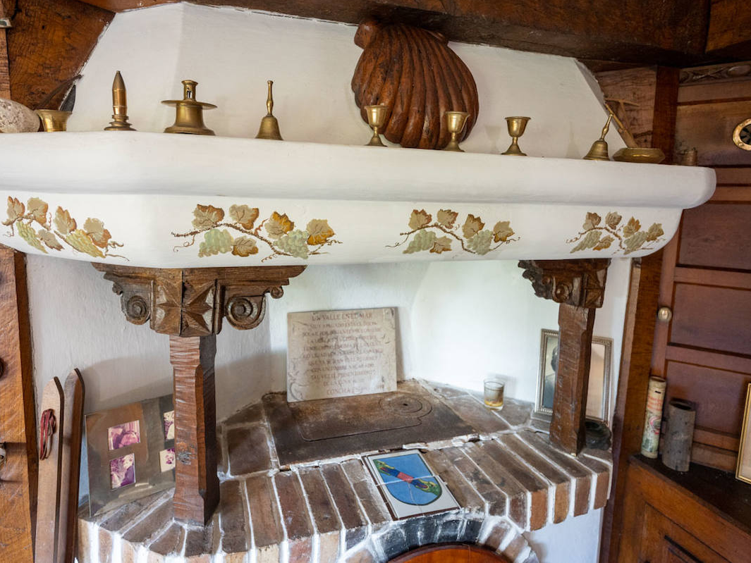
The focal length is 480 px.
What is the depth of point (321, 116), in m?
1.020
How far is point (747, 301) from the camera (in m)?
1.340
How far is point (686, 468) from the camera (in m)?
1.381
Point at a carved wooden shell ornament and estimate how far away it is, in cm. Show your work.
Location: (412, 82)
Opposite edges: (358, 25), (464, 139)
Span in the image = √((464 - 358)² + (139 - 25)²) = 156 px
Actual span ≈ 34.0 cm
Depth = focal length × actual span / span in the image = 480 × 34.0 / 156 = 104.6 cm
